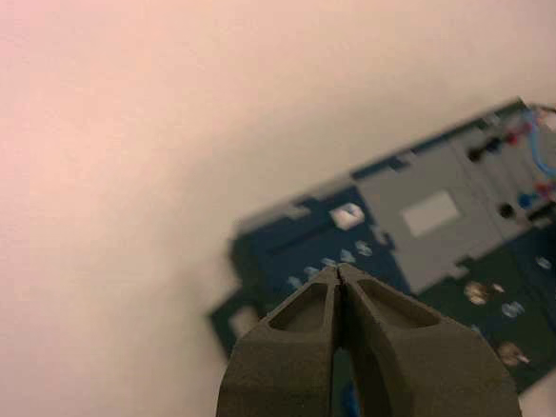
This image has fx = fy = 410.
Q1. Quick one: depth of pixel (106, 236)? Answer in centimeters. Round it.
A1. 37cm

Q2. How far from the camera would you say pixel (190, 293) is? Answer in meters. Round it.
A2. 0.37m

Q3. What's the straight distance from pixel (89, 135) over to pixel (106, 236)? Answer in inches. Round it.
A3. 4in

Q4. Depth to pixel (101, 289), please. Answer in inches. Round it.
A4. 14in

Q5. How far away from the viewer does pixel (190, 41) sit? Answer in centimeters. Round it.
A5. 43cm

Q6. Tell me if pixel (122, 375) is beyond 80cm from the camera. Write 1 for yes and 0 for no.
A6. 0

